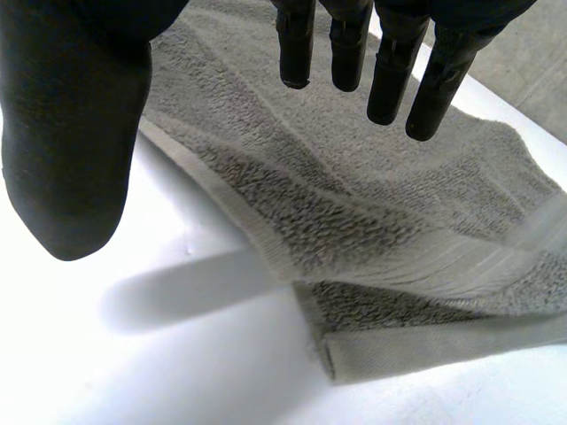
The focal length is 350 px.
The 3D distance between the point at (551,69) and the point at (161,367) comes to 679 millimetres.
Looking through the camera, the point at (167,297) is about 144 millimetres away.
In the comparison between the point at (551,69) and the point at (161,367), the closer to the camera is the point at (161,367).
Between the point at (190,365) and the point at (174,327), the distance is 16 millimetres.
